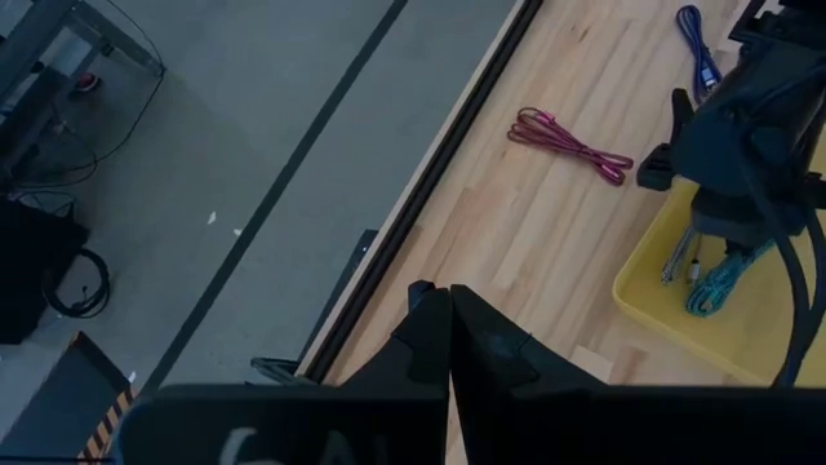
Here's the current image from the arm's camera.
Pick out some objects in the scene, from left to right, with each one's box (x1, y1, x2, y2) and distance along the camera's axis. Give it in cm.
maroon cable: [507, 107, 634, 186]; 56.9 cm
yellow tray: [613, 180, 826, 386]; 42.0 cm
teal cable: [685, 240, 774, 318]; 43.4 cm

